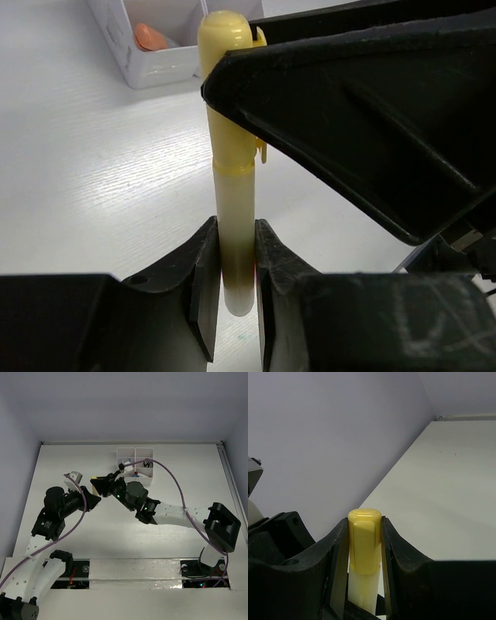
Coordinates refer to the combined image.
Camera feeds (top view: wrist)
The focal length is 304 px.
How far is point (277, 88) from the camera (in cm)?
7.7
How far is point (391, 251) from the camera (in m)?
0.507
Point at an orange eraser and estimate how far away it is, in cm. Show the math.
Pixel: (148, 36)
Edges: (151, 27), (151, 50)
Size in pixels = 50 - 27 = 23 px
Actual size ≈ 2.2 cm
Depth = focal length * actual size / size in pixels = 304 * 2.2 / 23 = 29.1 cm
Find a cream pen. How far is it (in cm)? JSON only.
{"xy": [233, 195], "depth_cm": 10.4}
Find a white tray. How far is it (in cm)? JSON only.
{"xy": [148, 73], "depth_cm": 35.3}
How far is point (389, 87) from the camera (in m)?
0.075
